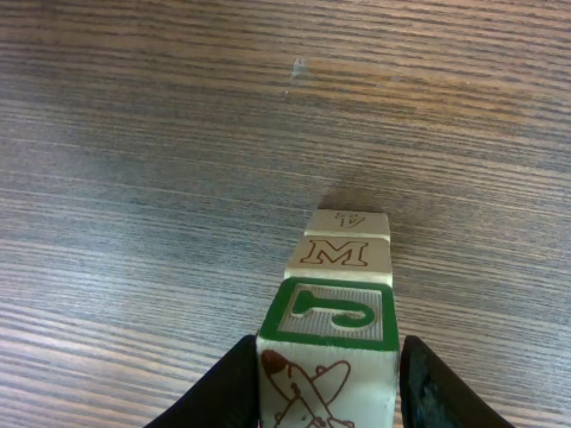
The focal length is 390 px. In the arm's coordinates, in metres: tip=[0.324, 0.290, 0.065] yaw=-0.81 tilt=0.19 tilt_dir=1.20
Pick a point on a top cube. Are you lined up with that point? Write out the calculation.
Top cube: pixel (330, 312)
Where the gripper would land: (330, 354)
Gap right in the image: about 0.000 m
Gap up in the image: about 0.013 m
Image right, in the arm's axes = (cos(yaw), sin(yaw)) = (cos(-0.81), sin(-0.81)) = (0.689, -0.724)
Image up, in the arm's axes = (-sin(yaw), cos(yaw)) = (0.724, 0.689)
Move = gap right * image right + gap up * image up = 0.000 * (0.689, -0.724) + 0.013 * (0.724, 0.689) = (0.009, 0.009) m
Target = tip + move = (0.324, 0.290) + (0.009, 0.009) = (0.333, 0.299) m
Distance to move = sqrt(0.009^2 + 0.009^2) = 0.013 m
Lined up (within 0.02 m)? 0.013 < 0.02, so yes
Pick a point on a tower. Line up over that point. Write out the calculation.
Tower: pixel (342, 252)
Where the gripper would land: (330, 354)
Gap right in the image: about 0.000 m
Gap up in the image: about 0.016 m
Image right, in the arm's axes = (cos(yaw), sin(yaw)) = (cos(-0.81), sin(-0.81)) = (0.689, -0.724)
Image up, in the arm's axes = (-sin(yaw), cos(yaw)) = (0.724, 0.689)
Move = gap right * image right + gap up * image up = 0.000 * (0.689, -0.724) + 0.016 * (0.724, 0.689) = (0.012, 0.011) m
Target = tip + move = (0.324, 0.290) + (0.012, 0.011) = (0.336, 0.301) m
Distance to move = sqrt(0.012^2 + 0.011^2) = 0.016 m
Lined up already (within 0.02 m)? 0.016 < 0.02, so yes
